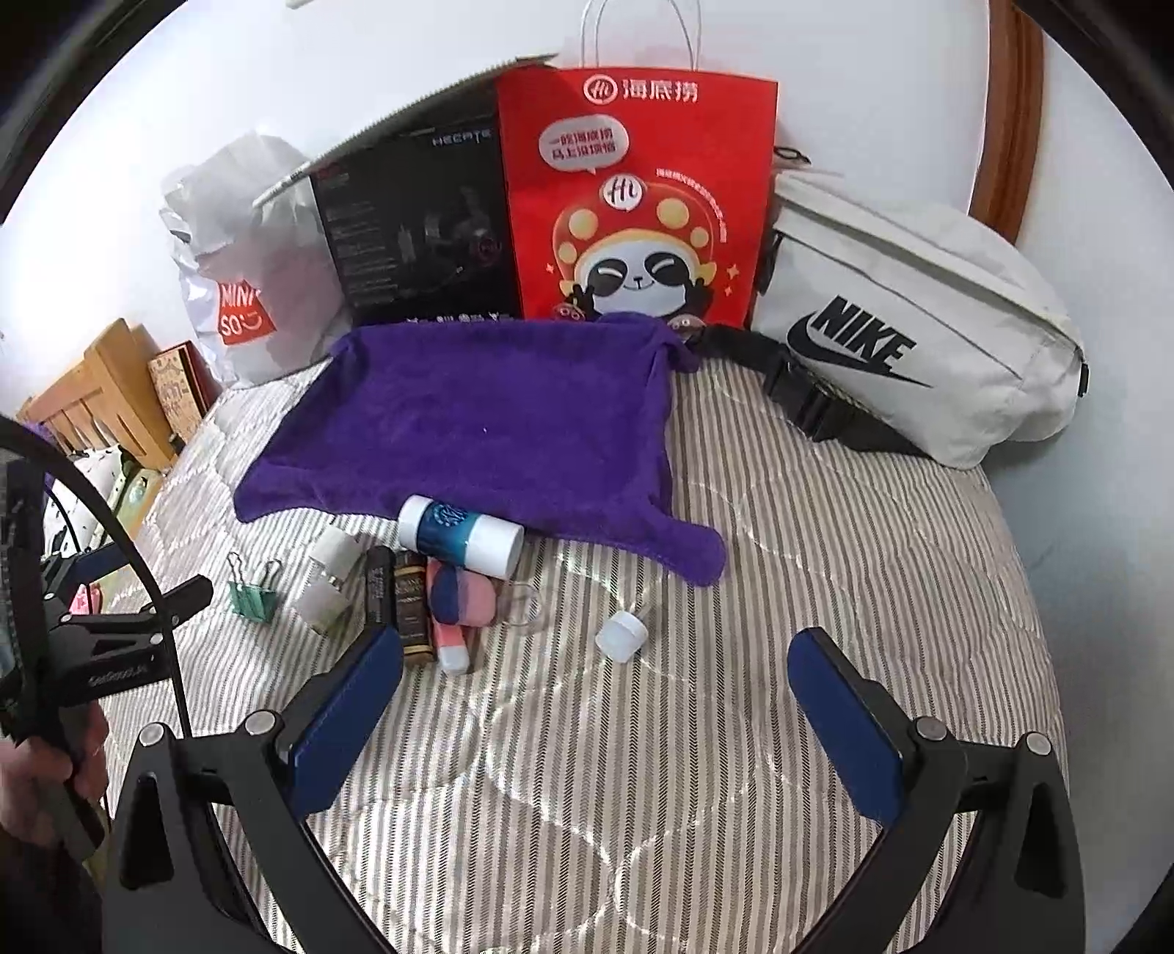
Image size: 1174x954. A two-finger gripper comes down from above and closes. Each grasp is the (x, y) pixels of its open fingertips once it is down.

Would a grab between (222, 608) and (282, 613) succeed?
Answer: Yes

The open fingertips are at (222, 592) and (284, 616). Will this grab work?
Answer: Yes

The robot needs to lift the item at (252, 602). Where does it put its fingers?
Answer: [[224, 600], [283, 602]]

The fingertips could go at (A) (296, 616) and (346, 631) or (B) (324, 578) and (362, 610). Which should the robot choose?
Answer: A

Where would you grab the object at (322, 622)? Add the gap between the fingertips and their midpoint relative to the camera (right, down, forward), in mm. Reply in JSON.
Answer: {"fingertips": [[290, 606], [368, 623]], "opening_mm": 72, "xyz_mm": [-181, 78, 257]}

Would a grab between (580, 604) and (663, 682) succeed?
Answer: Yes

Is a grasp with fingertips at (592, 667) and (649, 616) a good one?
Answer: Yes

